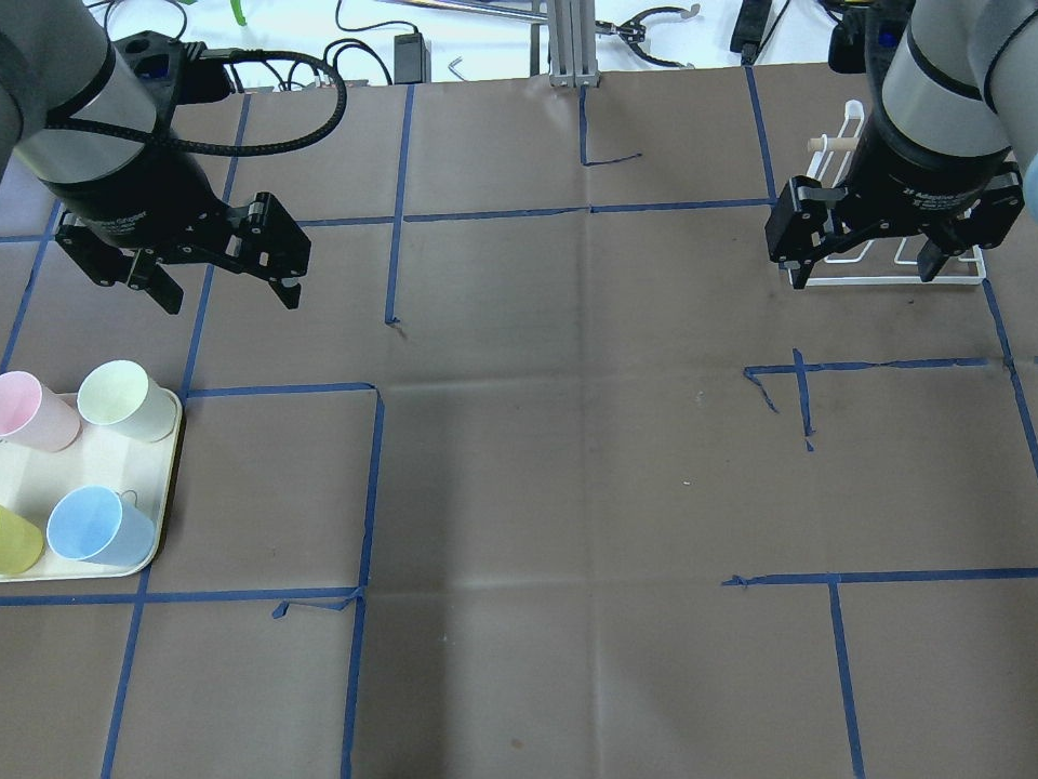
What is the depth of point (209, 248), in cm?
49.1
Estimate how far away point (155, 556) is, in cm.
82.1
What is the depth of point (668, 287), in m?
0.930
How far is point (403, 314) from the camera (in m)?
0.935
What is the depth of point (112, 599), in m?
0.803
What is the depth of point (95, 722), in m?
0.756
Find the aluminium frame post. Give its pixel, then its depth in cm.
(573, 63), 103.3 cm
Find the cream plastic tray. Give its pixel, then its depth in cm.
(94, 507), 80.2 cm
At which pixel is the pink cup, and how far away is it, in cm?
(12, 405), 86.4 cm
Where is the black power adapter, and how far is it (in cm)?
(411, 52), 121.6 cm
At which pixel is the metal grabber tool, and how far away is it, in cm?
(633, 30), 120.4 cm
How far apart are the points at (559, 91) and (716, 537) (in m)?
0.652
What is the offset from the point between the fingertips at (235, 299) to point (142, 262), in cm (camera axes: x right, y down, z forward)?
-2.9, -1.6, -7.2
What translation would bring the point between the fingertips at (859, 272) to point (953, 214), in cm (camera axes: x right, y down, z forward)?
0.7, -1.4, -12.3
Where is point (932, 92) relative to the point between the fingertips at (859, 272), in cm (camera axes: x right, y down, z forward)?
-4.1, -5.4, -19.8
